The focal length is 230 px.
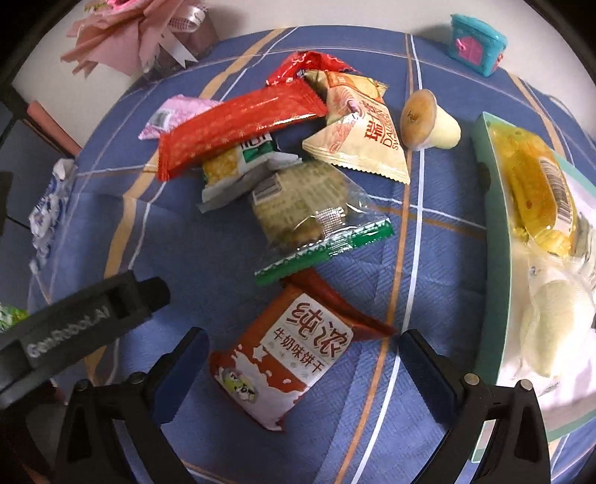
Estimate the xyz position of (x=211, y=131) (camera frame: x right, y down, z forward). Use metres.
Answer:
(-0.060, -0.087, 0.126)

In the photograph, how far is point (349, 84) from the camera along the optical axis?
0.116 m

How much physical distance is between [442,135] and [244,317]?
172 millimetres

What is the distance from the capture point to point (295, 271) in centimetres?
10.3

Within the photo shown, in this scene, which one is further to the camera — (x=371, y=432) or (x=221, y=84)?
(x=221, y=84)

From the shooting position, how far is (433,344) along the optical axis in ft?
0.336

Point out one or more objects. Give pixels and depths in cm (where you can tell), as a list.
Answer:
- teal toy house (476, 44)
- red-and-white biscuit packet (287, 357): 9.2 cm
- blue checked cloth (186, 238): 14.5 cm
- beige triangular packet (361, 141): 11.3 cm
- green tray (495, 238): 9.9 cm
- clear green-edged cookie pack (298, 208)

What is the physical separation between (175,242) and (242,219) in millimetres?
54

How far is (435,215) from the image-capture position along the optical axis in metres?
0.122

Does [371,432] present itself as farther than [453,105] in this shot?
No

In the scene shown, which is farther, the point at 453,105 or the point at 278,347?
the point at 453,105

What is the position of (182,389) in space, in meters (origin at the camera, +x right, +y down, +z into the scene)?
(-0.048, 0.051, 0.073)

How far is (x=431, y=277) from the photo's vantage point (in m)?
0.113

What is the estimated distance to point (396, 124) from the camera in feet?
0.477

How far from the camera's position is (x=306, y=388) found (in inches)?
3.43

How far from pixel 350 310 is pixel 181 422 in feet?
0.439

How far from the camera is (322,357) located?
0.089 m

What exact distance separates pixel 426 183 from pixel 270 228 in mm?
105
